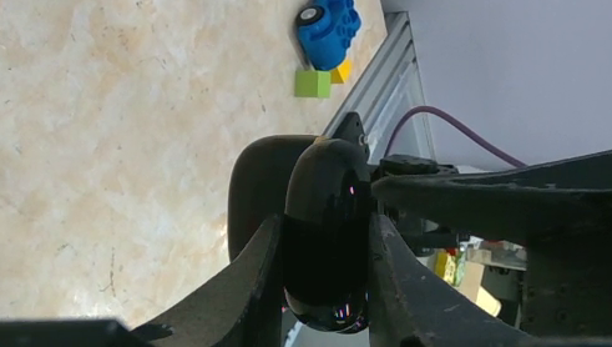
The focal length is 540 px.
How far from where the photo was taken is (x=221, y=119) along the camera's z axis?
1.407 ft

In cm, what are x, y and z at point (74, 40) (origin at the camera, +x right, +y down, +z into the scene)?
(-13.3, -7.6, 31.2)

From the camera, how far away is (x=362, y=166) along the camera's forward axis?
0.486ft

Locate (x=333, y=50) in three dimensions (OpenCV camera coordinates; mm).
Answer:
(26, -117, 510)

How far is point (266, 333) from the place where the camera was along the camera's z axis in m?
0.10

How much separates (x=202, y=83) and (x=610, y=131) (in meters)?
0.60

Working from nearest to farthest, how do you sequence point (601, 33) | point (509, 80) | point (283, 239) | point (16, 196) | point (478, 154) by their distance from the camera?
point (283, 239) → point (16, 196) → point (601, 33) → point (509, 80) → point (478, 154)

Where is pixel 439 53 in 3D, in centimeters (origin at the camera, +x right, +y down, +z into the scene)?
(19.3, -17.4, 76.8)

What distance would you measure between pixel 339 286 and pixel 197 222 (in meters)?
0.29

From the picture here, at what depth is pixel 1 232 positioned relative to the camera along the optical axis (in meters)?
0.29

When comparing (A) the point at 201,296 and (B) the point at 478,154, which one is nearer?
(A) the point at 201,296

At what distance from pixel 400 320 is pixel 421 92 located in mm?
782

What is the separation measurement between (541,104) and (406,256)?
72.6 centimetres

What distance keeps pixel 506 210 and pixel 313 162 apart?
0.271 feet

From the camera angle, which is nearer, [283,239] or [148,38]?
[283,239]

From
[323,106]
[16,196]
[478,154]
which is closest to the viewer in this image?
[16,196]

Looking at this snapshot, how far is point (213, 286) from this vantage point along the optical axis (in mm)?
96

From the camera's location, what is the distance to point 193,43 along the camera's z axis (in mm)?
395

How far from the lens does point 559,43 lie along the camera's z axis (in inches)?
26.80

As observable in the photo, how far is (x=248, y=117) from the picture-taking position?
0.46 meters

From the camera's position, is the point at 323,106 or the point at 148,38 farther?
the point at 323,106

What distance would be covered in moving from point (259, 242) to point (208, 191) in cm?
30.9

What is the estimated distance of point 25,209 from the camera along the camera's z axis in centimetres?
29.6
